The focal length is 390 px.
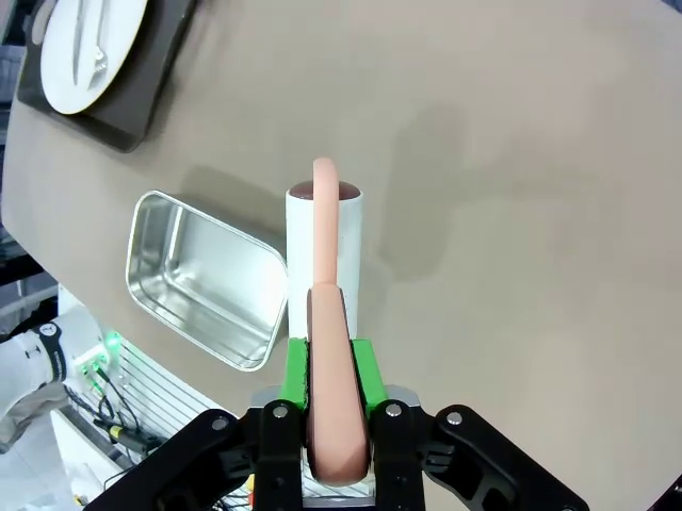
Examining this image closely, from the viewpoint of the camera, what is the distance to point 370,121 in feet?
1.028

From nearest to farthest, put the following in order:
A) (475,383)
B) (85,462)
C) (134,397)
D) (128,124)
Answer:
1. (475,383)
2. (128,124)
3. (134,397)
4. (85,462)

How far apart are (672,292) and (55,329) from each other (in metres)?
0.935

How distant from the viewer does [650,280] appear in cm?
26.1

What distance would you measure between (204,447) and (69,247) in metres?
0.540

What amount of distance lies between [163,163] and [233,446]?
370mm

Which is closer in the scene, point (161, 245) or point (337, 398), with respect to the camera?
point (337, 398)

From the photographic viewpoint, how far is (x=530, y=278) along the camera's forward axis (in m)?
0.299

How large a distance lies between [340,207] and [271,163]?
0.175m

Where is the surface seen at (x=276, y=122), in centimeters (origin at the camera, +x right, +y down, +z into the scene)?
(-6.1, -12.8, 34.0)

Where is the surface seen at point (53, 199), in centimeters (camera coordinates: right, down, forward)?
(-44.7, -9.5, 47.6)

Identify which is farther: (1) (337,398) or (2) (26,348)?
(2) (26,348)

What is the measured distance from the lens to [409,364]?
0.350 metres

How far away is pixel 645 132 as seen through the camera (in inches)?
9.38

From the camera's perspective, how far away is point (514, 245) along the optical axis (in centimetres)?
29.7

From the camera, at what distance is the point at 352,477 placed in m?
0.102

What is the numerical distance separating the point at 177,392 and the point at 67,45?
631 mm

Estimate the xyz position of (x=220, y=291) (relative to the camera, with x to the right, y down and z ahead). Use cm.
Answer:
(-13.1, 3.2, 40.0)

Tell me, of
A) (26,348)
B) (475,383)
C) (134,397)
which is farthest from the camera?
(134,397)

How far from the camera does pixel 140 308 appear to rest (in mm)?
450

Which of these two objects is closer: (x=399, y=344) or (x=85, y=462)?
(x=399, y=344)

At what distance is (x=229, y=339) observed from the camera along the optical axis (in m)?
0.371

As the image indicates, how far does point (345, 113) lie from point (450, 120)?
3.52 inches
